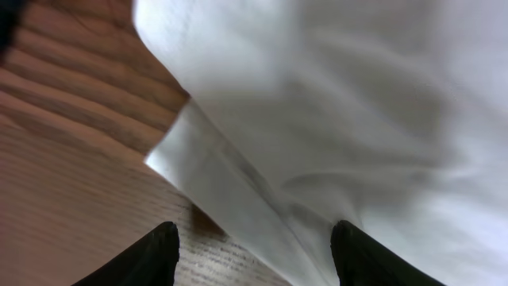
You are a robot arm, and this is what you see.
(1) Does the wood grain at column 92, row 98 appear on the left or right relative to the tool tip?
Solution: Left
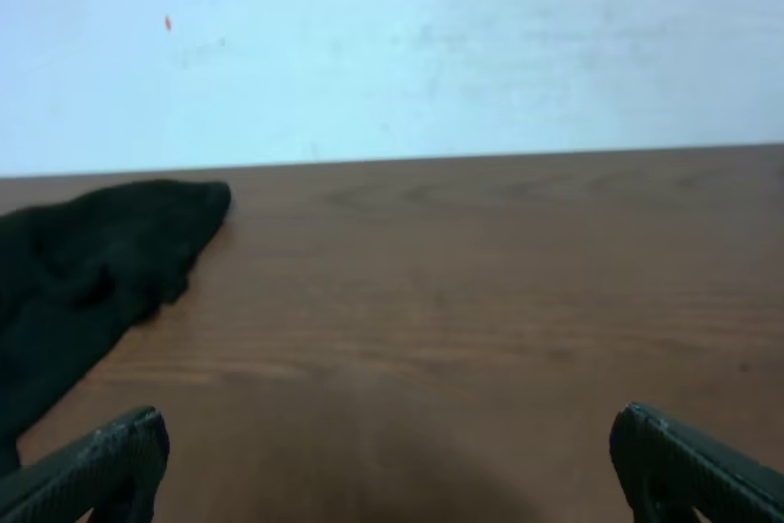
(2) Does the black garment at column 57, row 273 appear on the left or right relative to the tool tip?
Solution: Left
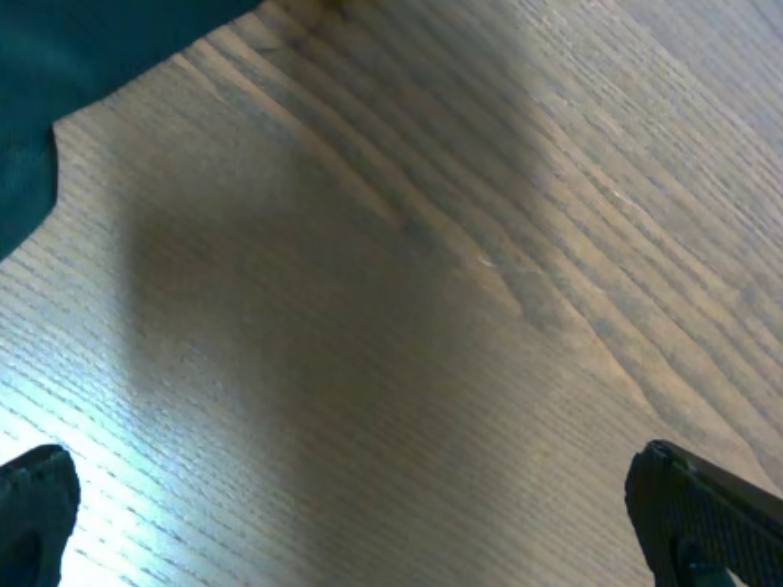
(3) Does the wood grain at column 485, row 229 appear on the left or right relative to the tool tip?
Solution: Right
